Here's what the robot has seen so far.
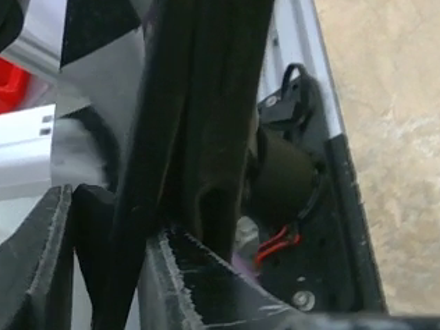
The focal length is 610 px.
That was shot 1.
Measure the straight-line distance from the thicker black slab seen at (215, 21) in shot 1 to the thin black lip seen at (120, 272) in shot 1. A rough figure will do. 54 mm
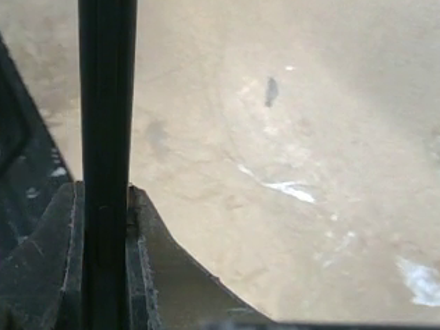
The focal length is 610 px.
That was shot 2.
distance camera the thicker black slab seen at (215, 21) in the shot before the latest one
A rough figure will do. 84 mm
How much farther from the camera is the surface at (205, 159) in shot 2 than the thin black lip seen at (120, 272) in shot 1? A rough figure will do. 218 mm
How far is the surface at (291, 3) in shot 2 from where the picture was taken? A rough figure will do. 307 mm
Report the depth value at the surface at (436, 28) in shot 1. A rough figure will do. 439 mm
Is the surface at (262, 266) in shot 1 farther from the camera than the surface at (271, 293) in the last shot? yes
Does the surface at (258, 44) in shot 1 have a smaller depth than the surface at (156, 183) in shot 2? yes
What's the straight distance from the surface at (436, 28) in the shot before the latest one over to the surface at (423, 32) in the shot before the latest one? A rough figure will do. 9 mm
